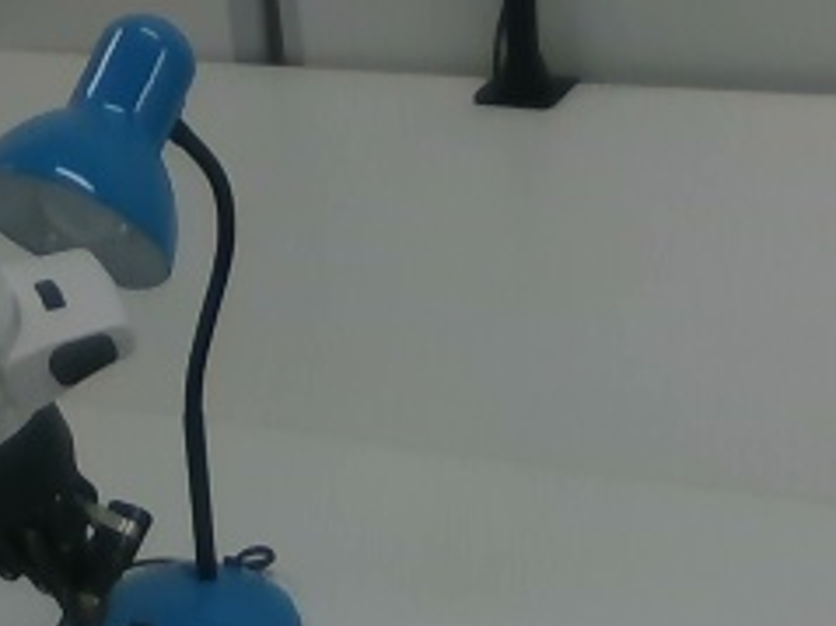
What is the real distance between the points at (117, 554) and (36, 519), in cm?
4.4
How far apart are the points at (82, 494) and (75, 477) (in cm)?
1.3
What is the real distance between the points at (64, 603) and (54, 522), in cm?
8.0
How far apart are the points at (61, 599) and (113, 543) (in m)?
0.082
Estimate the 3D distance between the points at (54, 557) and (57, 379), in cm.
12.2
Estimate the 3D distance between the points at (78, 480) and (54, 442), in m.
0.031
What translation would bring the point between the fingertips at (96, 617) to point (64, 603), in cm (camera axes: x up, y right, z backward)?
0.8, -1.5, 2.5
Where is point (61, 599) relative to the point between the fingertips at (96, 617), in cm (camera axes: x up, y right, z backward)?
1.0, -1.7, 2.7
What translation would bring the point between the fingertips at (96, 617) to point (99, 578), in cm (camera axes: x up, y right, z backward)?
2.2, 0.6, 6.6
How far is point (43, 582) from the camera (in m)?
1.098
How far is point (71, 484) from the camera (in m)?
1.027
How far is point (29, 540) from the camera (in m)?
1.050
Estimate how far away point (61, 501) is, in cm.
102.8
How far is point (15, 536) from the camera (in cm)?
106.9
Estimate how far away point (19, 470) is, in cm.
99.6
